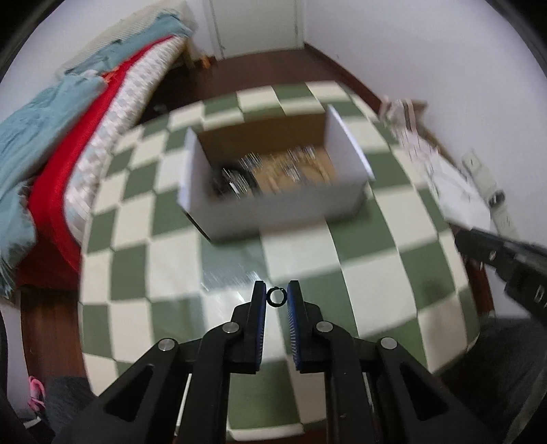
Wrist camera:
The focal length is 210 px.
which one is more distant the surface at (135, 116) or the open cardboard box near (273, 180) the surface at (135, 116)
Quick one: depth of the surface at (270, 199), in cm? ~18.4 centimeters
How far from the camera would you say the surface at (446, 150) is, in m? ~0.607 meters
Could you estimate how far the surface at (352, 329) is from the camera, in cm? ~18.7 centimeters
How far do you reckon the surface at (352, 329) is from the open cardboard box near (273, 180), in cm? ~20.0 centimeters
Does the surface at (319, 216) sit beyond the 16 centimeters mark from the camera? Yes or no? yes
